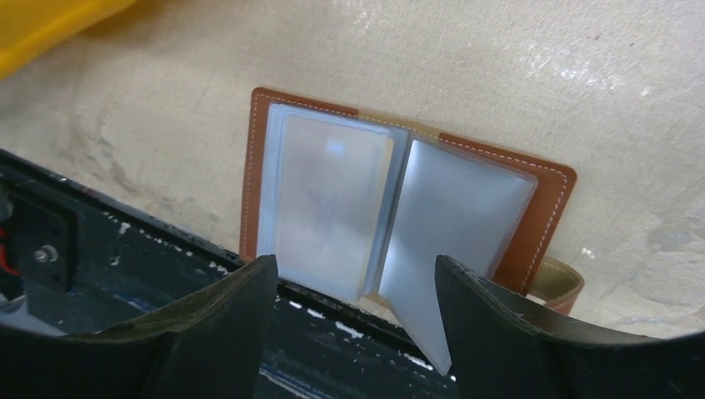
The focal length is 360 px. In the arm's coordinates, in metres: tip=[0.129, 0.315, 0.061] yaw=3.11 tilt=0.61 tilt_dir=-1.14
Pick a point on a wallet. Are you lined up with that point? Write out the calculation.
Wallet: at (377, 193)
Going straight down, the gripper lands at: (379, 234)
Gap right in the picture ≈ -0.001 m
Gap up in the picture ≈ 0.022 m
Picture right, in the arm's axes = (cos(yaw), sin(yaw)) = (cos(3.11), sin(3.11)) = (-1.000, 0.032)
Picture up, in the arm's axes = (-sin(yaw), cos(yaw)) = (-0.032, -1.000)
Move = gap right × picture right + gap up × picture up = -0.001 × (-1.000, 0.032) + 0.022 × (-0.032, -1.000) = (0.000, -0.022) m
Goal = tip + move = (0.129, 0.315) + (0.000, -0.022) = (0.129, 0.293) m
Distance to move = √(0.000² + (-0.022)²) = 0.022 m
Lined up (within 0.02 m)? 0.022 ≥ 0.02, so no
